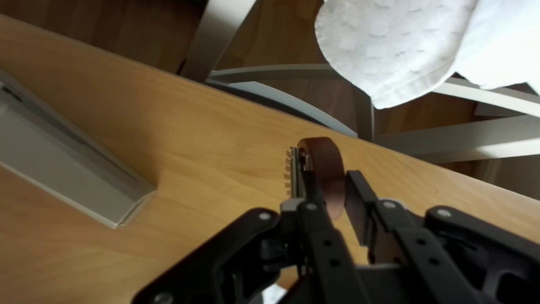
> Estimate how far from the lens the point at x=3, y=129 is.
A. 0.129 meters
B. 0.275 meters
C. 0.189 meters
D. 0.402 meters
C
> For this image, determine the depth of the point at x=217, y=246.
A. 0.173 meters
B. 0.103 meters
B
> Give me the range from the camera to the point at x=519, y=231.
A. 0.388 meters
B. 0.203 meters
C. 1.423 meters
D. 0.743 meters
A
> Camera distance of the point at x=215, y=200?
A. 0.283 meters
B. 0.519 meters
A
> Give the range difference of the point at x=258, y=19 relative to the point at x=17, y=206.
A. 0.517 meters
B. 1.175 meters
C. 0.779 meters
C
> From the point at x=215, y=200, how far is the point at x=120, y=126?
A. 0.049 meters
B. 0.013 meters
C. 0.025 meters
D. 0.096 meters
D
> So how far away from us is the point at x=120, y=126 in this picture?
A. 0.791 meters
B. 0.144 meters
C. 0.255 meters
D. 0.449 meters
C
